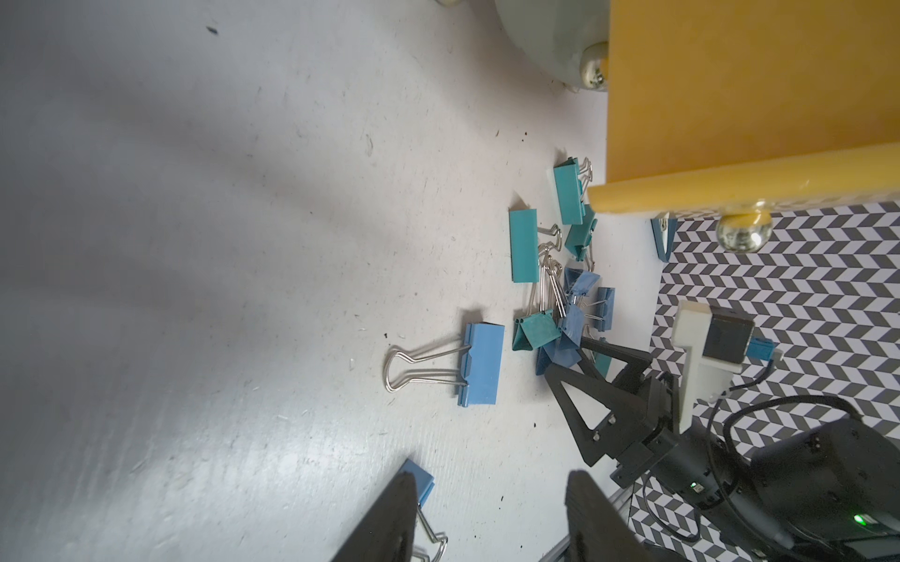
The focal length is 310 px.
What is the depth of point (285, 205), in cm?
12.1
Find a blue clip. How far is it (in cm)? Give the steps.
Pixel: (479, 369)
Opposite edges: (476, 404), (485, 323)
Size in the image = sqrt((485 - 476)^2 + (404 - 323)^2) = 81 px
Physical size ≈ 5.1 cm
Distance from the camera = focal length * physical size / size in the image = 310 * 5.1 / 81 = 19.5 cm
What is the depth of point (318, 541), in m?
0.147
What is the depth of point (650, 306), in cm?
66.7
